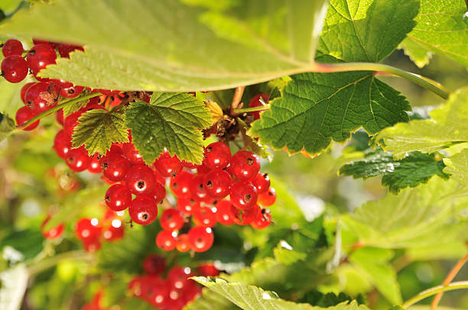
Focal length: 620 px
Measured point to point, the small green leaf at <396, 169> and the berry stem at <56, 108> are ten centimetres apart.
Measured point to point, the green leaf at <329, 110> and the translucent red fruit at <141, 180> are six centimetres apart.
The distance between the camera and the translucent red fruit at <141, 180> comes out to seventeen centimetres.
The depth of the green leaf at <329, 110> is seventeen centimetres.
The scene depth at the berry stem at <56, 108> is seventeen centimetres.
